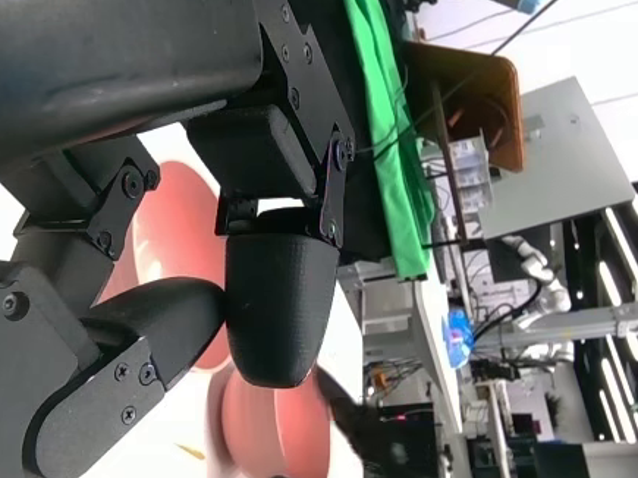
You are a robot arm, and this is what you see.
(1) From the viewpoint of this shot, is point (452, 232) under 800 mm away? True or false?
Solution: false
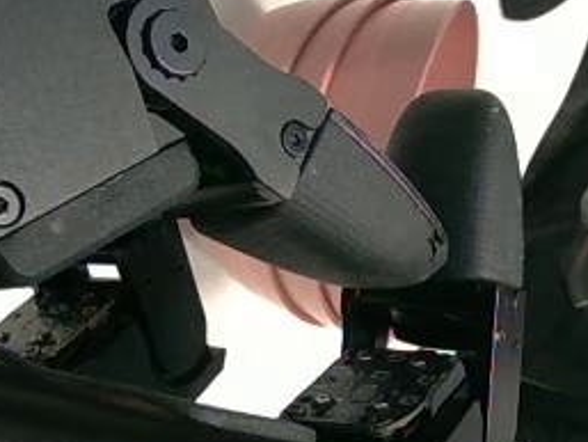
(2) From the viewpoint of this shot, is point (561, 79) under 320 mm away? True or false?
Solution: false
